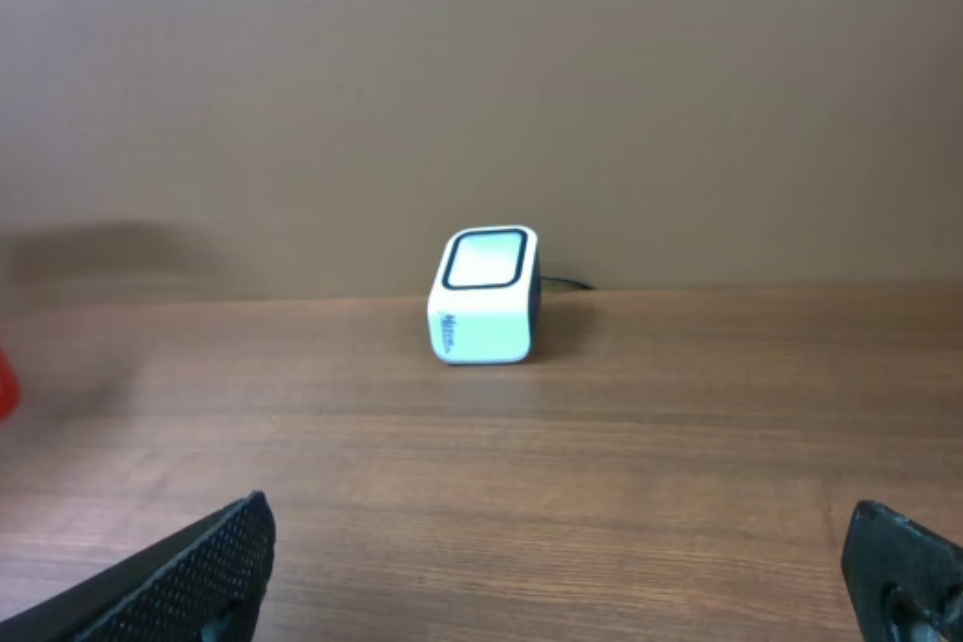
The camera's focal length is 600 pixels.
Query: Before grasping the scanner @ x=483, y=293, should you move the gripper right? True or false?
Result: false
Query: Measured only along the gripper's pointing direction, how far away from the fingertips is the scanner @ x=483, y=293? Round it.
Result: 40 centimeters
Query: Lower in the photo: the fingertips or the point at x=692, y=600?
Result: the point at x=692, y=600
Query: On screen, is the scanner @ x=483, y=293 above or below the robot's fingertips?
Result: above
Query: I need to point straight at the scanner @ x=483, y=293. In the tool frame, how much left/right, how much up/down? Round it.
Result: 7 centimeters to the left, 13 centimeters down
